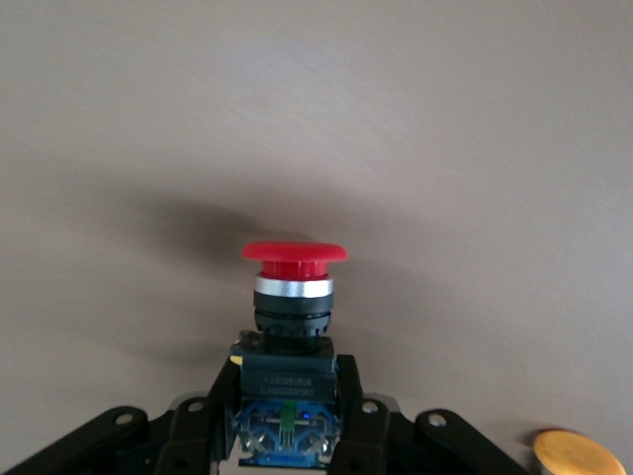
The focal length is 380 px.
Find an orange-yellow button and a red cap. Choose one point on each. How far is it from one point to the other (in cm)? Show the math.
Orange-yellow button: at (566, 452), depth ~ 19.7 cm
Red cap: at (289, 261), depth ~ 13.5 cm
Difference across the image ~ 17.3 cm
Depth difference = 19.7 - 13.5 = 6.2 cm
Distance = sqrt(difference across the image**2 + depth difference**2) = sqrt(17.3**2 + 6.2**2) = 18.4 cm
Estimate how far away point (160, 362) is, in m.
0.188
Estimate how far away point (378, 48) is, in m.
0.166
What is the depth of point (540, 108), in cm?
17.6
